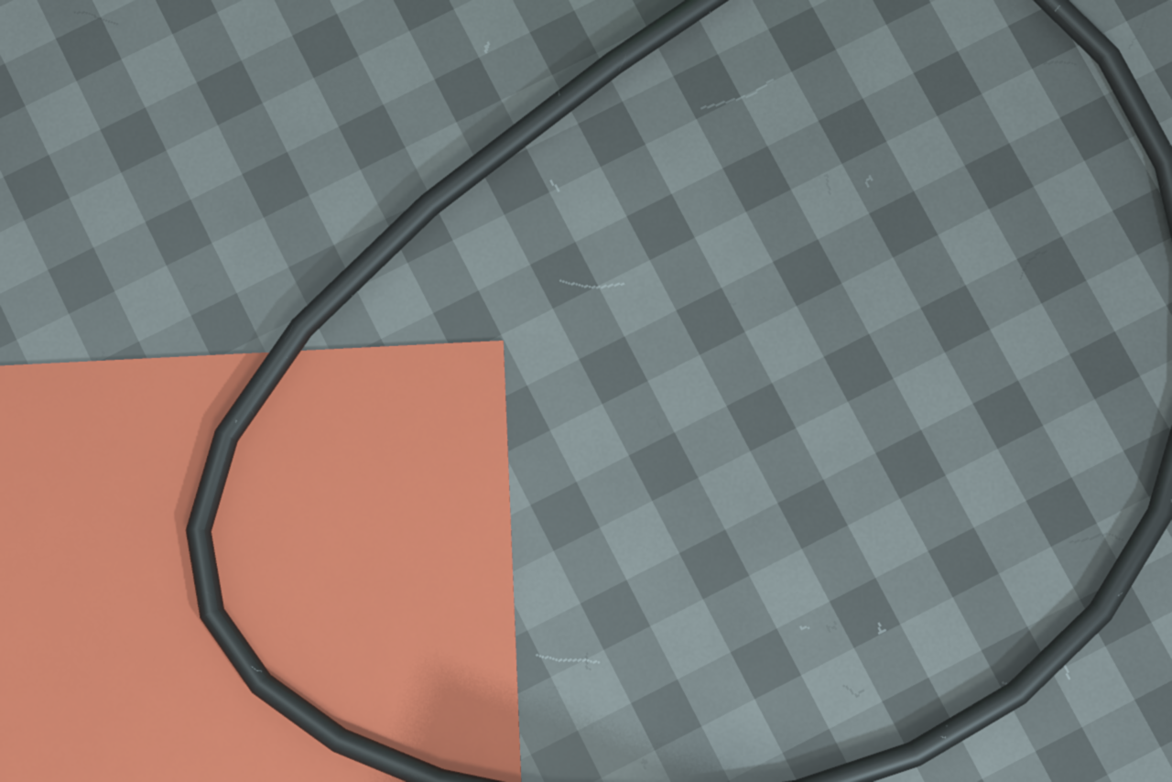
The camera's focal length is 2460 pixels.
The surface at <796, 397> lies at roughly 46.2 cm from the camera.
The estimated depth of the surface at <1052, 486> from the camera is 45.8 cm.
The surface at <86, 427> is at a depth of 46.4 cm.
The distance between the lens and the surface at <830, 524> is 45.8 cm.
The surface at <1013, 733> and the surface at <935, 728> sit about 1.5 cm from each other.
